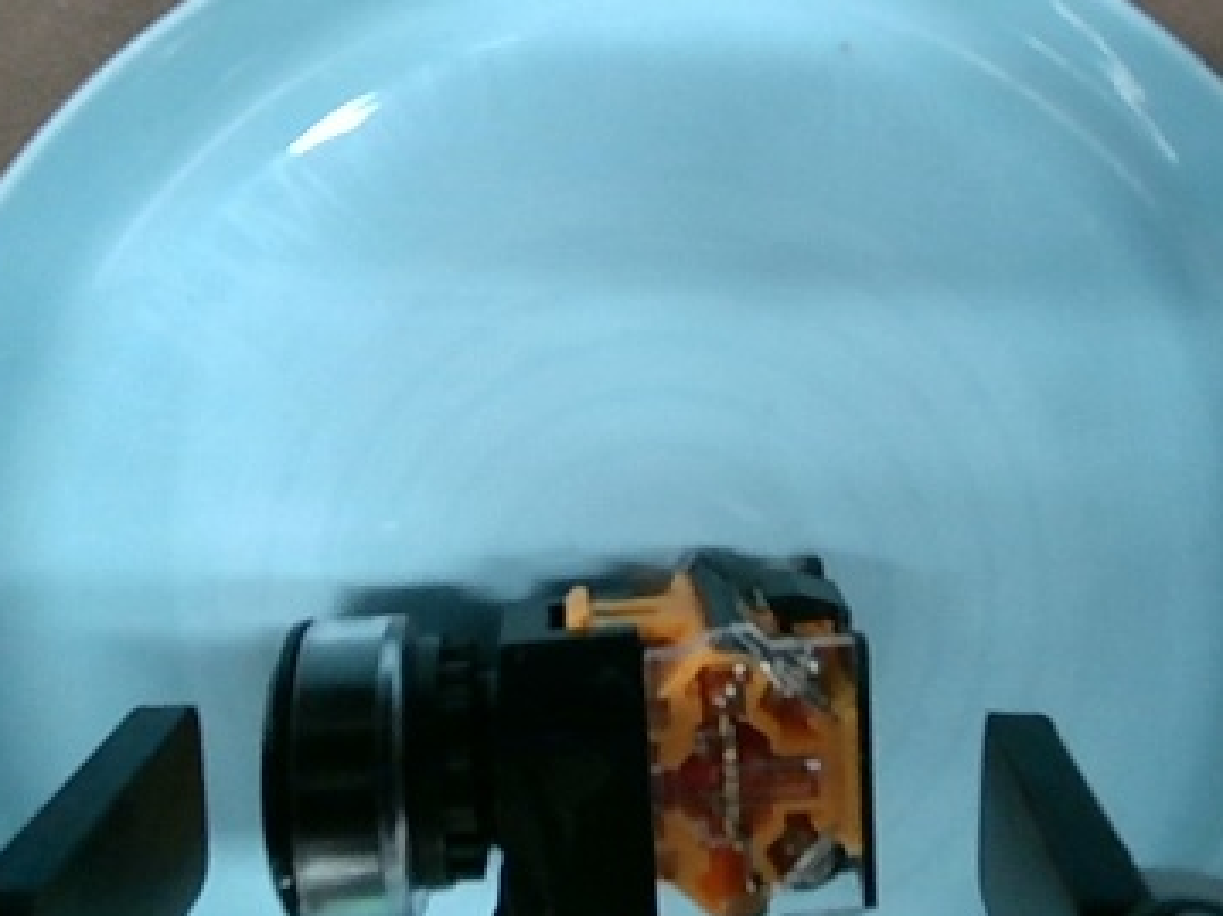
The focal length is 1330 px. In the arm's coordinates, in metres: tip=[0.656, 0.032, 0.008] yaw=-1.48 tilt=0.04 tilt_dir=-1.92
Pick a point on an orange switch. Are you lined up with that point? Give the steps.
Orange switch: pixel (597, 771)
Spot straight below the gripper: (592, 786)
Error right in the picture ≈ 0.002 m
Error up in the picture ≈ 0.010 m
Picture right, in the arm's axes = (cos(yaw), sin(yaw)) = (cos(-1.48), sin(-1.48)) = (0.091, -0.996)
Picture up, in the arm's axes = (-sin(yaw), cos(yaw)) = (0.996, 0.091)
Move = error right * picture right + error up * picture up = 0.002 * (0.091, -0.996) + 0.010 * (0.996, 0.091) = (0.010, -0.001) m
Goal = tip + move = (0.656, 0.032) + (0.010, -0.001) = (0.666, 0.031) m
Distance to move = sqrt(0.010^2 + (-0.001)^2) = 0.010 m
Lined up (within 0.02 m)? 0.010 < 0.02, so yes
